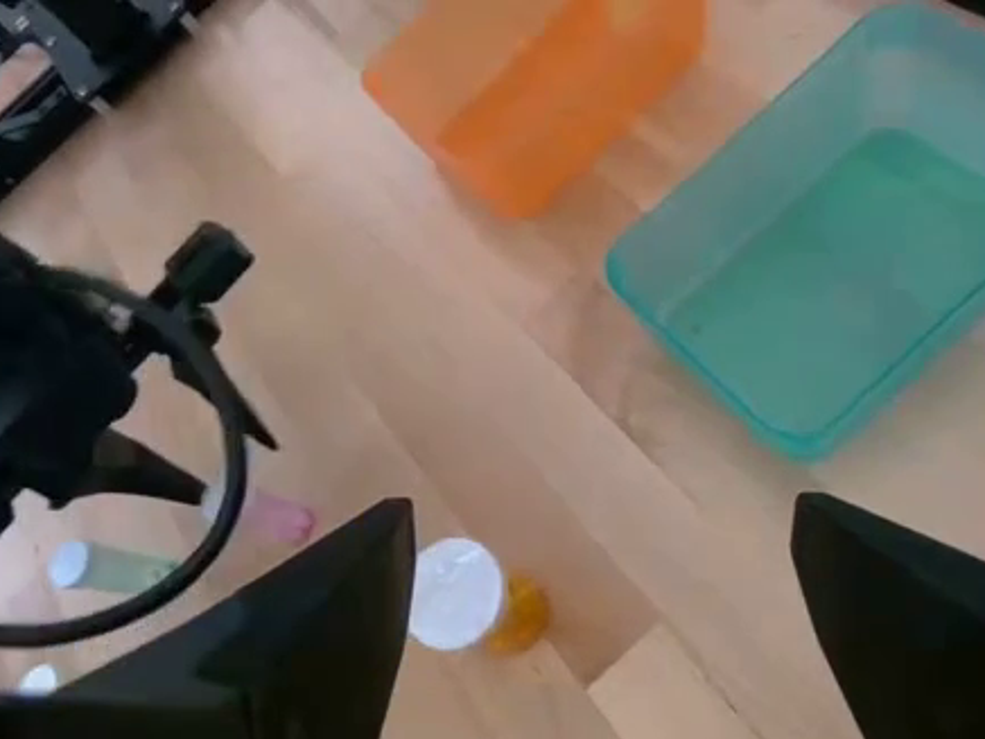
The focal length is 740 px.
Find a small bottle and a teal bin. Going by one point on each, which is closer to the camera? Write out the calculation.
Small bottle: at (482, 606), depth ≈ 29.4 cm
Teal bin: at (902, 184), depth ≈ 36.9 cm
Compare the depths: 29.4 < 36.9
Closer: small bottle
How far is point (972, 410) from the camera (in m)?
0.322
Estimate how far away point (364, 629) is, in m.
0.083
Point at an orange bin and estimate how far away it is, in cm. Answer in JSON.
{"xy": [511, 80], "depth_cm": 49.4}
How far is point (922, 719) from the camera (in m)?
0.077
